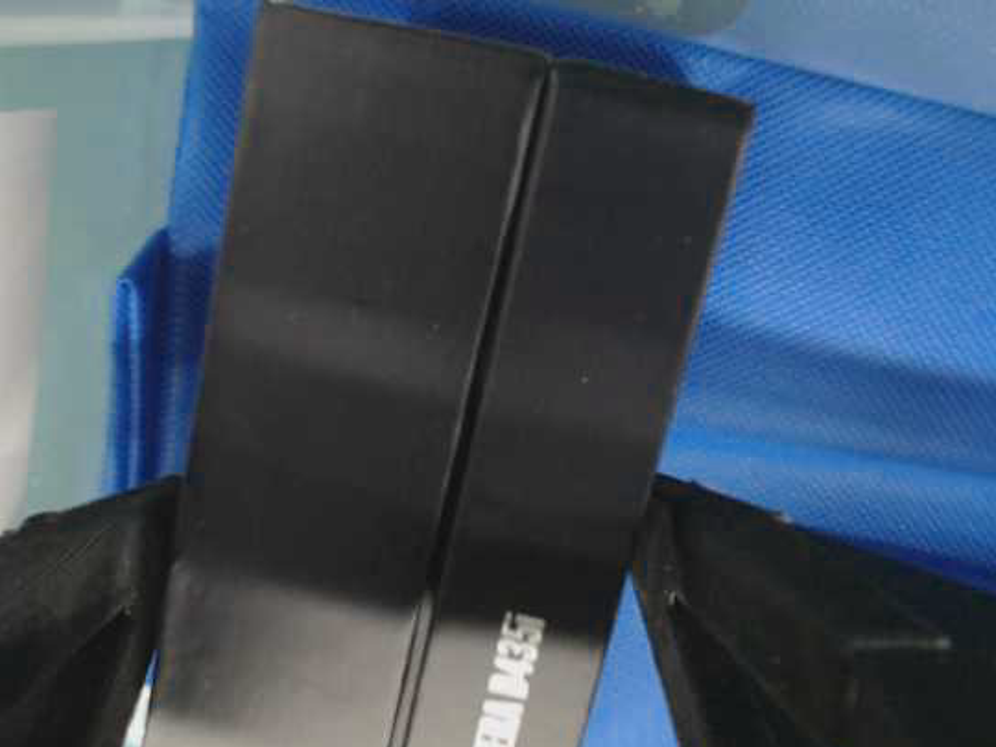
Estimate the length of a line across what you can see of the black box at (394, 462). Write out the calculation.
Actual size ≈ 5.1 cm
Edges: (196, 428), (645, 506)
Size in the image = √((645 − 196)² + (506 − 428)²) = 456 px
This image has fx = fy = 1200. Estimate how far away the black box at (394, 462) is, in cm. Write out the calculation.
Depth = focal length × actual size / size in the image = 1200 × 5.1 / 456 = 13.4 cm
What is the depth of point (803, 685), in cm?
10.3
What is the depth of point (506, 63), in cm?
12.1
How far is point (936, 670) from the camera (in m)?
0.087
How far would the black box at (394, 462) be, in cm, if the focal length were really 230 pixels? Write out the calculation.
Depth = focal length × actual size / size in the image = 230 × 5.1 / 456 = 2.6 cm
